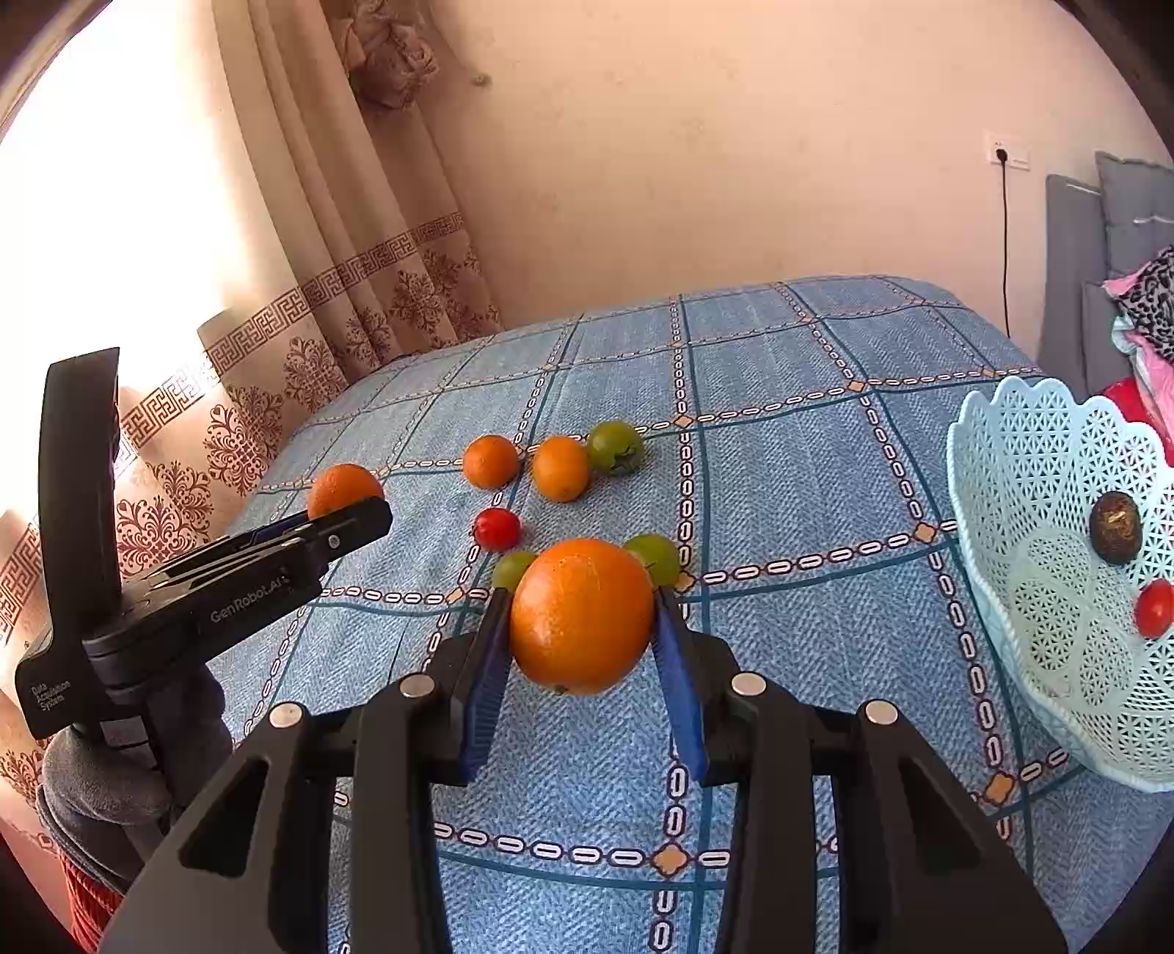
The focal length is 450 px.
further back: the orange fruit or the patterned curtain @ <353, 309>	patterned curtain
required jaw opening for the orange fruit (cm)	3.7
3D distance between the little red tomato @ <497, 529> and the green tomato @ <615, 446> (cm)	8.3
